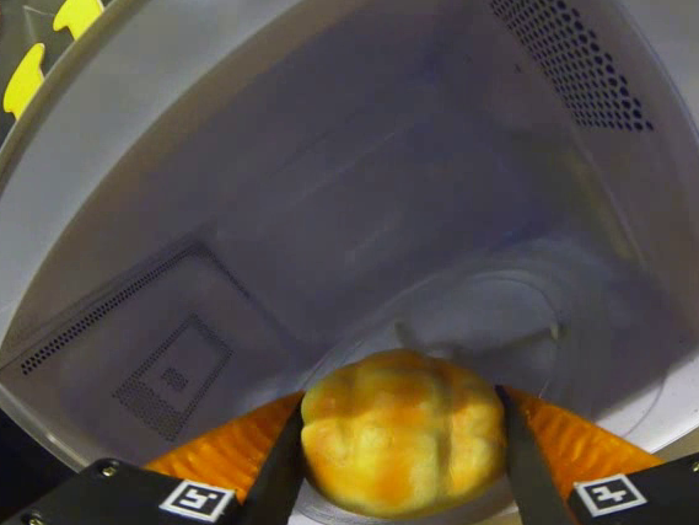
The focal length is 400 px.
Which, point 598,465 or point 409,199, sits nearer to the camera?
point 598,465

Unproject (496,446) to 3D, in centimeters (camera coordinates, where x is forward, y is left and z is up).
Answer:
(10.4, -4.2, -6.5)

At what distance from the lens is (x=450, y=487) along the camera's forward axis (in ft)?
0.322

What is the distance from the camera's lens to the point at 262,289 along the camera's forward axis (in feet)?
1.167

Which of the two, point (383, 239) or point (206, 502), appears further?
point (383, 239)

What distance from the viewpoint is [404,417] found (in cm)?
10.7

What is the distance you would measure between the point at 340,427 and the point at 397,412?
18 millimetres

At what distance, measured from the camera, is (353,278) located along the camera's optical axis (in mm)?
337

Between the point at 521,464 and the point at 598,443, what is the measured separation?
0.88 inches

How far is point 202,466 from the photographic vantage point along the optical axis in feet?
0.291

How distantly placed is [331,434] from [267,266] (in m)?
0.247

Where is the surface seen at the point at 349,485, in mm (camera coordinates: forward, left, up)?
(101, 3, -75)

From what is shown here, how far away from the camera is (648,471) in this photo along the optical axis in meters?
0.058

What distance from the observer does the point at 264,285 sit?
354mm

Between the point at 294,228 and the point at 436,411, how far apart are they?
235mm

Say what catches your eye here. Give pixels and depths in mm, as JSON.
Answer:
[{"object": "bread roll", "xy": [401, 430], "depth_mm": 104}]

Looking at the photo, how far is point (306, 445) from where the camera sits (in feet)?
0.367
